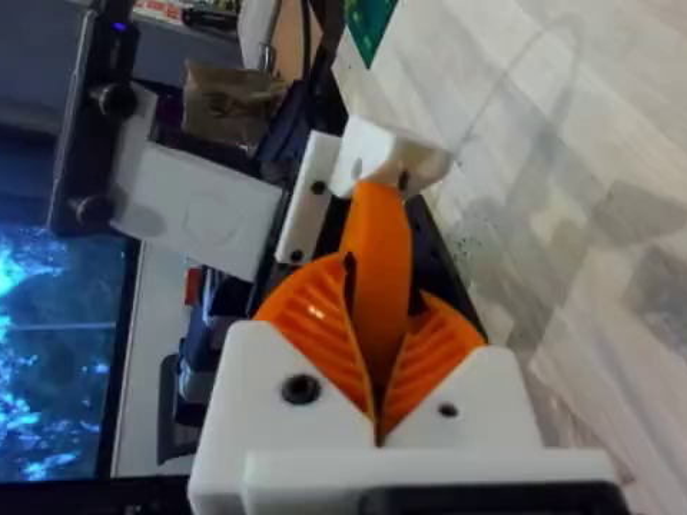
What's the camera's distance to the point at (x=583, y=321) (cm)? 32.6 cm
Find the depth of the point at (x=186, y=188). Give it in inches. 11.9 in
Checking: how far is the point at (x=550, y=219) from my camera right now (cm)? 36.4 cm
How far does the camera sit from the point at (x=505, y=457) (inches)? 4.2 in
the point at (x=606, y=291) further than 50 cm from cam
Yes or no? no
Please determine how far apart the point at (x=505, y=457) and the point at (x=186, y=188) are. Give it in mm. 245 mm
